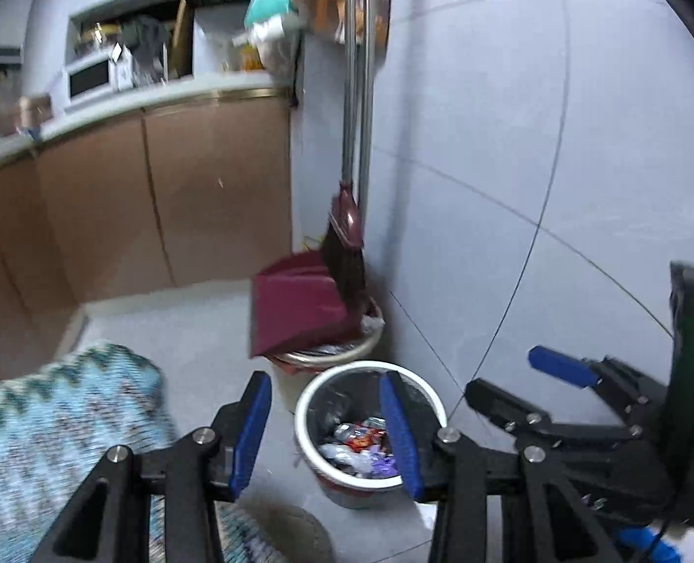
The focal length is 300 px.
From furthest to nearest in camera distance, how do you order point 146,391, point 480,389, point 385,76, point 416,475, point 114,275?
point 114,275
point 385,76
point 146,391
point 480,389
point 416,475

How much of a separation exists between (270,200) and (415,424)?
0.955 metres

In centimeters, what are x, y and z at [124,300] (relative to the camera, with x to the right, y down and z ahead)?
(-84.6, 6.0, 91.9)

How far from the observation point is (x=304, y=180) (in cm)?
77.6

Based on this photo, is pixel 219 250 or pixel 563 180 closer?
pixel 563 180

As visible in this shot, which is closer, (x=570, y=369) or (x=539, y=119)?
(x=570, y=369)

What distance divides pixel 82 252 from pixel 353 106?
3.313 ft

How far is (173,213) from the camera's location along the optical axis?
2.754 ft

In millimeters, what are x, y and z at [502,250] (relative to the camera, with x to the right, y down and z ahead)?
(200, -41, 351)

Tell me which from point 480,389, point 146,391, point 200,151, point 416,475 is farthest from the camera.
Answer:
point 200,151

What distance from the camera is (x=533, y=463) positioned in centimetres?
5.9

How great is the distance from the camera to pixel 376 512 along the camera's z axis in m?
0.511

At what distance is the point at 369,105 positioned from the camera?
1.434 feet

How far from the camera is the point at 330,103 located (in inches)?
26.32

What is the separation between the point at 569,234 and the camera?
9.76 inches

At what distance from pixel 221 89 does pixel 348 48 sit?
51.2 cm

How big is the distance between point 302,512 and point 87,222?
1.066 m

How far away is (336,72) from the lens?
24.50 inches

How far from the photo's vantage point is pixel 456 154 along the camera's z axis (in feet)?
1.313

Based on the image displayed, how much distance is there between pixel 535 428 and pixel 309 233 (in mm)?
801

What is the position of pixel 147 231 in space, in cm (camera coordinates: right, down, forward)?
(-65.6, -17.6, 83.2)

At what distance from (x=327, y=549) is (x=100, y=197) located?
44.98 inches
